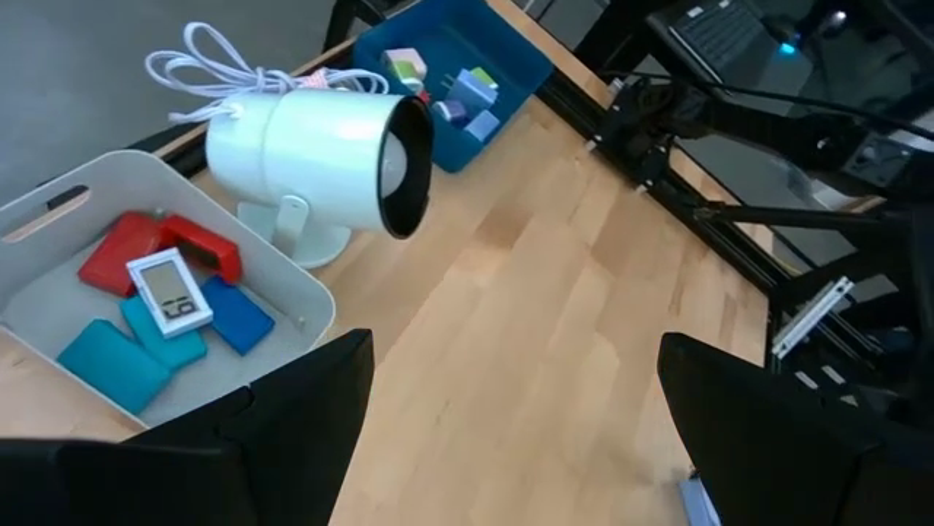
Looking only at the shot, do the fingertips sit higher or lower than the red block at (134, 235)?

lower

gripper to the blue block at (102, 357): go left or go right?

left

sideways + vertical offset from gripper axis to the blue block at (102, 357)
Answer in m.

0.264 meters to the left / 0.112 meters down

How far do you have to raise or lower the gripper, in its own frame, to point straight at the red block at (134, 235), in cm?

4.6 centimeters down

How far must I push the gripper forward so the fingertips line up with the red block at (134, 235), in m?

0.253 meters

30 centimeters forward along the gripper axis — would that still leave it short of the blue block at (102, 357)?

nope

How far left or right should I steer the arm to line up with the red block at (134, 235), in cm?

27.2 centimeters to the left

